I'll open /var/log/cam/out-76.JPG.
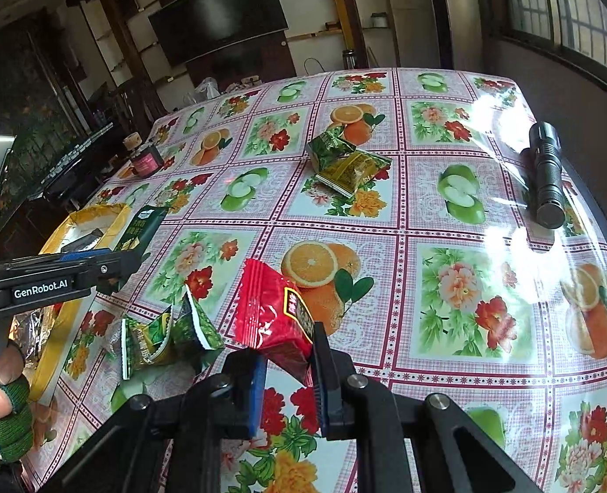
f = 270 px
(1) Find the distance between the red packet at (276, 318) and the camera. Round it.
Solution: It's roughly 8 centimetres from the lens.
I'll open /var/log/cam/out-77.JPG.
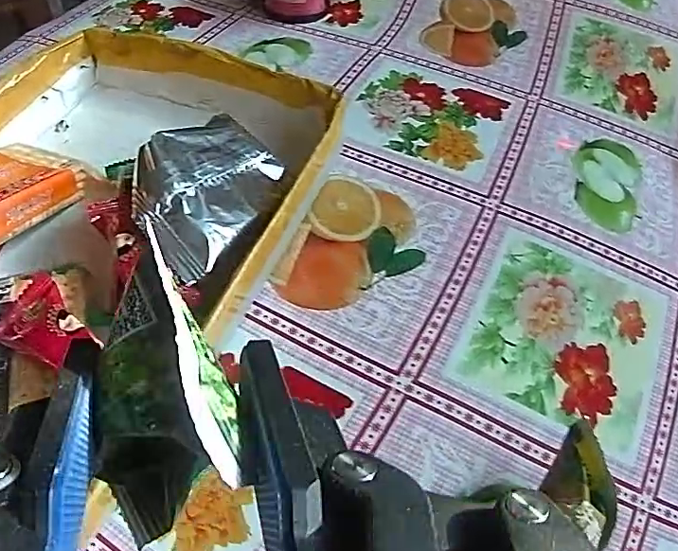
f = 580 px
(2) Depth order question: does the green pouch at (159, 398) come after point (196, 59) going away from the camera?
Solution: No.
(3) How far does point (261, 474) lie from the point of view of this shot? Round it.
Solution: Depth: 9 centimetres.
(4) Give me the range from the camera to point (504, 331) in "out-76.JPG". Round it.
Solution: Around 14 centimetres.
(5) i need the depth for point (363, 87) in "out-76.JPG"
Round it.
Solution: About 37 centimetres.
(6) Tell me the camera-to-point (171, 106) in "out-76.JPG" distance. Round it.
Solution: 245 centimetres.
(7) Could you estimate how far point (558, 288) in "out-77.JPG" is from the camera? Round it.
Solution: Looks like 27 centimetres.
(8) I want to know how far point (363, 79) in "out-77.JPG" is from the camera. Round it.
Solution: Roughly 38 centimetres from the viewpoint.
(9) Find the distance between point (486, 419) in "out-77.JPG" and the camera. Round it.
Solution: I'd say 23 centimetres.
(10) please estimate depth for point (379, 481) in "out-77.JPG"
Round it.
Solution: I'd say 8 centimetres.
